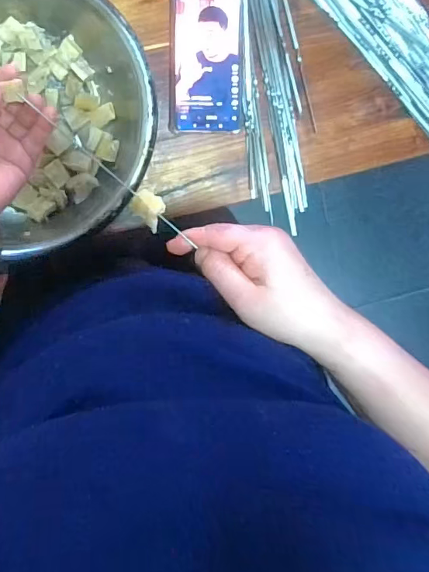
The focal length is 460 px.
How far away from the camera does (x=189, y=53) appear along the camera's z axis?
1.540 feet

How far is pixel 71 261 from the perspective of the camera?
51.7 cm

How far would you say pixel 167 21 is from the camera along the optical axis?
0.468m

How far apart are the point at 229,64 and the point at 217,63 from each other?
0.51 inches

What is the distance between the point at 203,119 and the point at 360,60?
0.202 meters

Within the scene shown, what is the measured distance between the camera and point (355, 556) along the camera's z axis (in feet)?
0.859

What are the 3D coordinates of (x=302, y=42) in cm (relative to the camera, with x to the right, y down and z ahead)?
(10.3, -28.7, 50.8)

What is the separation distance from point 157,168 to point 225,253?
0.195m

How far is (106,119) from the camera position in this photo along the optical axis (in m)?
0.467

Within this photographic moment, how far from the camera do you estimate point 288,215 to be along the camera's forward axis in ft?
1.824

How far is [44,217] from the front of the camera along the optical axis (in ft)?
1.531

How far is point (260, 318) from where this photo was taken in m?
0.351

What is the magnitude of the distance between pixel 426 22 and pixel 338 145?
6.93 inches

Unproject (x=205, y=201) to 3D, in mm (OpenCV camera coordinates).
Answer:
(-13, -104, 531)

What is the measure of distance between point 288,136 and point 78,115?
0.246 metres

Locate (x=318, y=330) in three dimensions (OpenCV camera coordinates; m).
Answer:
(0.069, 0.024, 0.354)

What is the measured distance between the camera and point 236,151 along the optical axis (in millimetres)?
527
